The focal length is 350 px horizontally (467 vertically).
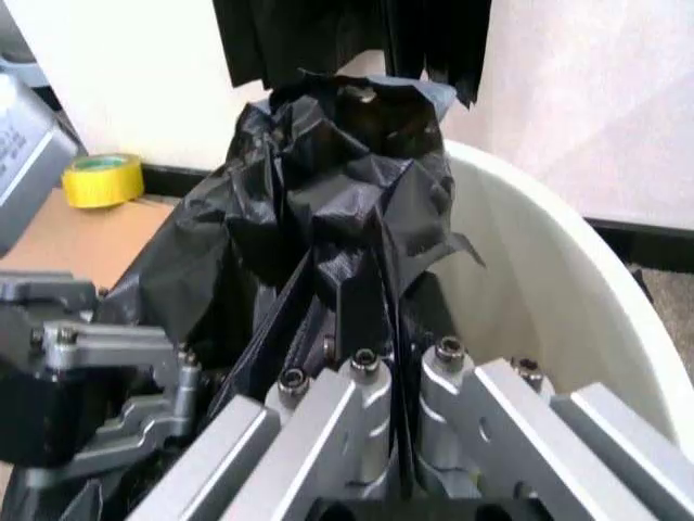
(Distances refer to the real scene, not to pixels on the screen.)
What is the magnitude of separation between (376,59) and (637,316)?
1.175 feet

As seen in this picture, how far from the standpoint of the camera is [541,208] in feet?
0.645

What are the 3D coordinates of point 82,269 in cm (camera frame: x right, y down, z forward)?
(-37.7, 0.7, 50.8)

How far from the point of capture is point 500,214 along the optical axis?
0.219m

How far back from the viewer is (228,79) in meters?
0.513

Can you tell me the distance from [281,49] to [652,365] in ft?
1.180

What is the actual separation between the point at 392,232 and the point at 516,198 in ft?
0.387

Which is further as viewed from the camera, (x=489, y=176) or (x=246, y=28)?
(x=246, y=28)

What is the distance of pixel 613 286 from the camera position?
0.546ft

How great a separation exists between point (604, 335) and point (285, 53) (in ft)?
1.118

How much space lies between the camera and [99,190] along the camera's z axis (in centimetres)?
57.1

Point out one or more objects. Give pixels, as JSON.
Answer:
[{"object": "bag", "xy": [326, 183]}]

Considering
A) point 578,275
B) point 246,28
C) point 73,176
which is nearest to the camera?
point 578,275

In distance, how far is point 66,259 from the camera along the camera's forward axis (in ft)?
1.727

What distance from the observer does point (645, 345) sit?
0.150 meters

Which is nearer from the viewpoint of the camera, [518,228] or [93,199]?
[518,228]

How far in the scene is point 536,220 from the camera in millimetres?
201

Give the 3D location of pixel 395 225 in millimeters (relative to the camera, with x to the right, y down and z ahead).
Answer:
(20, -11, 131)
